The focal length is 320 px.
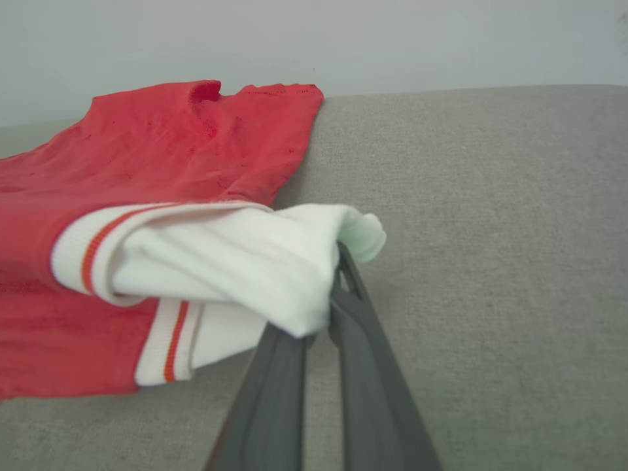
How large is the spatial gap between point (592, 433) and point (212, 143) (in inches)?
12.54

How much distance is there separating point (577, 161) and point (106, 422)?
35.0 centimetres

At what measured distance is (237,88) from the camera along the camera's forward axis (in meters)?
0.522

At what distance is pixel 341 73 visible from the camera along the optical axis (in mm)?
487

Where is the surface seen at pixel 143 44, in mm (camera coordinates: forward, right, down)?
(483, -263, -295)

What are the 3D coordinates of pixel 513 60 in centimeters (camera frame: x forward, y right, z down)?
(44.2, 28.6, -25.2)

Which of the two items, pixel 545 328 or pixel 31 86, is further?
pixel 31 86

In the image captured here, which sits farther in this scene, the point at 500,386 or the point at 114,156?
the point at 114,156

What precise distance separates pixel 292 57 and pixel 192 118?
0.237 m

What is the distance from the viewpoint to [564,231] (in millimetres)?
195

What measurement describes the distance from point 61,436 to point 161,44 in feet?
1.702

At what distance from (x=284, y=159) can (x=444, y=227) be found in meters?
0.135

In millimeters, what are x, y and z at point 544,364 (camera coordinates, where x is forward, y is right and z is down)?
(151, 113, 63)

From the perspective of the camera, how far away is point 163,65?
50.4 cm

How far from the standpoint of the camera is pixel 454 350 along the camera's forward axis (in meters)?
0.160

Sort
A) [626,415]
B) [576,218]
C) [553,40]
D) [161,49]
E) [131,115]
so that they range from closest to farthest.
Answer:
[626,415] → [576,218] → [131,115] → [553,40] → [161,49]

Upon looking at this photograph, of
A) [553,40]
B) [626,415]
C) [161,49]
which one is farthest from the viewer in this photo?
[161,49]

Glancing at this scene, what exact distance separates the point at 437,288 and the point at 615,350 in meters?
0.090

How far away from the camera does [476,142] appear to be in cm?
26.1

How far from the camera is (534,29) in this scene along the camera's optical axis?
0.409 metres

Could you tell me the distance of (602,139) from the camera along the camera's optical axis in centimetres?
24.9

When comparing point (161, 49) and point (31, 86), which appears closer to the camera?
point (161, 49)

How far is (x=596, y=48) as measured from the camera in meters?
0.414
